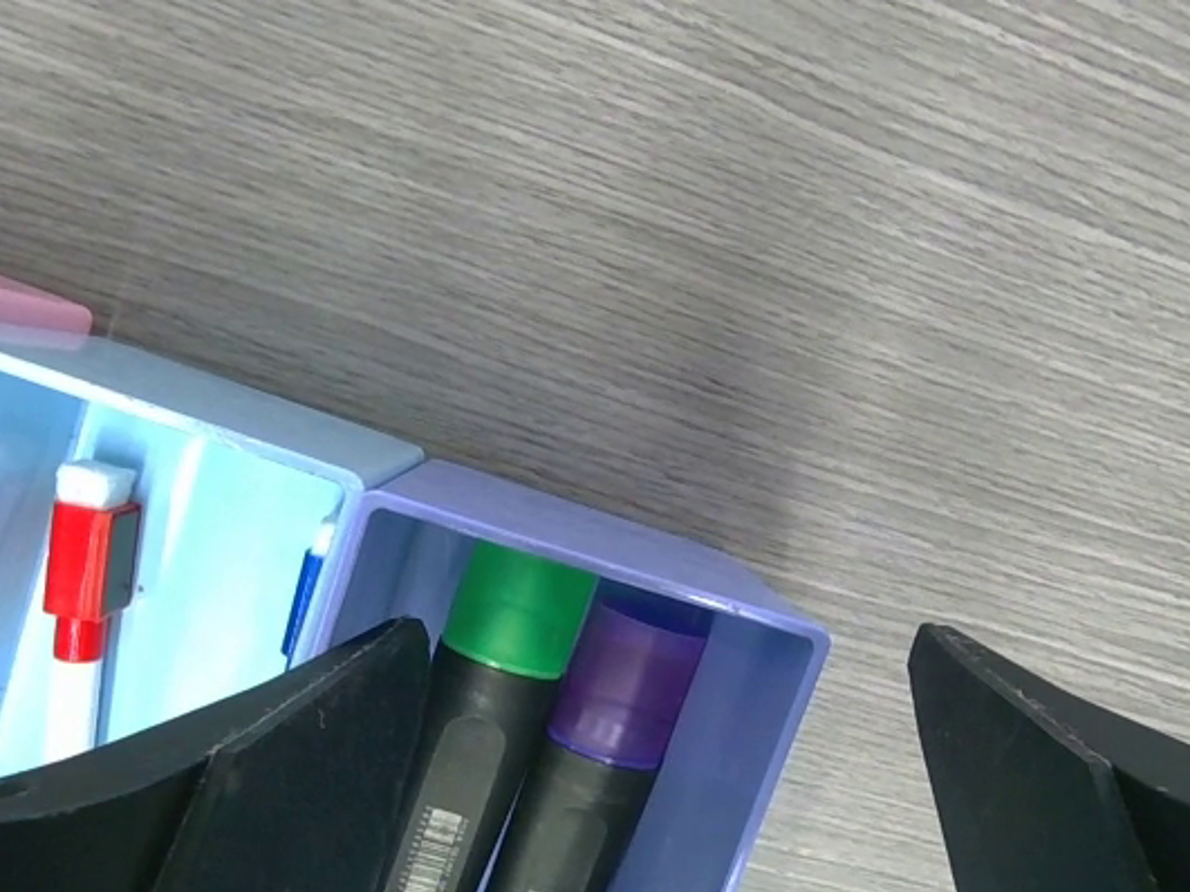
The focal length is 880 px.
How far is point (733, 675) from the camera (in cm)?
16.4
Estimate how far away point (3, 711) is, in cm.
19.5
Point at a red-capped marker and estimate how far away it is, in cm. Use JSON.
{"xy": [97, 516], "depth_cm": 17.5}
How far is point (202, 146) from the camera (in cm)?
18.1
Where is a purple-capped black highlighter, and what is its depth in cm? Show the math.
Position in the image: (639, 648)
Edge pixels: (523, 792), (630, 833)
Span in the image = sqrt((630 - 523)**2 + (833 - 792)**2) = 115 px
Physical span ~ 2.3 cm
Distance from the camera = focal length * physical span / span in the image = 880 * 2.3 / 115 = 17.6 cm
